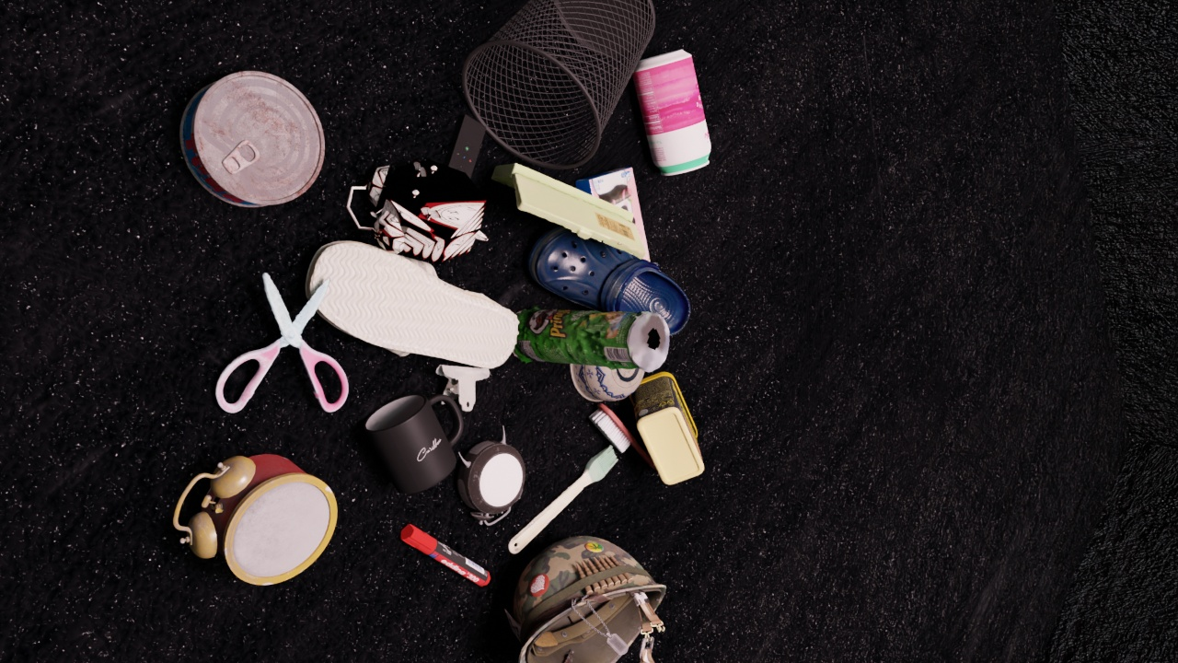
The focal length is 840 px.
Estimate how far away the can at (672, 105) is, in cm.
123.4
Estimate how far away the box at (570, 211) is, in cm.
106.9
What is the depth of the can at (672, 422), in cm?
124.0
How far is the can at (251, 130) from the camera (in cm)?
85.2
